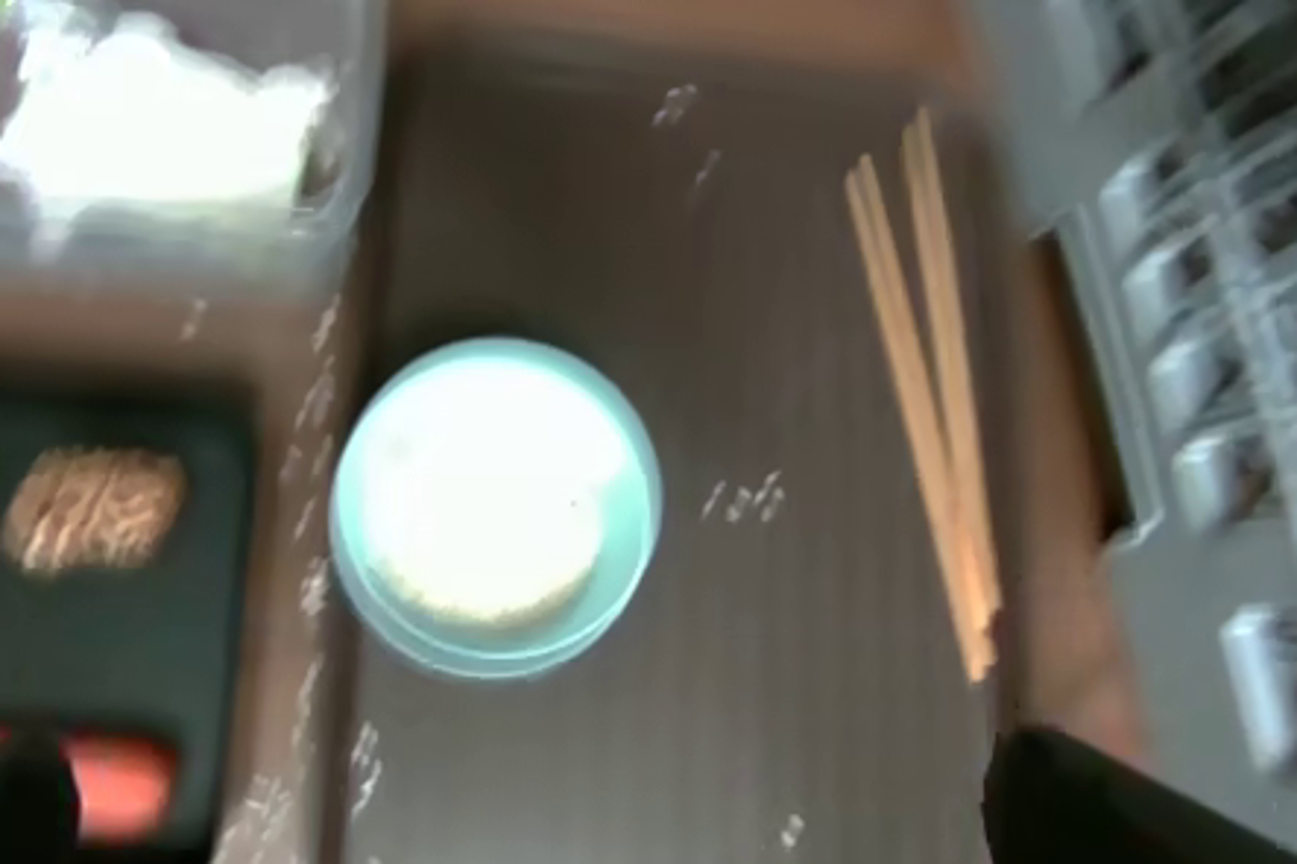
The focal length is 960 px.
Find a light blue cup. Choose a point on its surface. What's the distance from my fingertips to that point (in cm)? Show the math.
Where the fingertips would meet: at (525, 777), depth ≈ 9.5 cm
Light blue cup: at (458, 648), depth ≈ 36.5 cm
Forward = object depth - fingertip depth = 36.5 - 9.5 = 27.0 cm
Right of the fingertips ≈ -2.8 cm
Down from the fingertips ≈ 4.6 cm
Straight-line distance = √(forward² + right² + down²) = √(27.0² + (-2.8)² + 4.6²) = 27.5 cm
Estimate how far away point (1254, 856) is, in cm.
6.6
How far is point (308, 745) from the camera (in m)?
0.370
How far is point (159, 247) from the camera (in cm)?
37.3
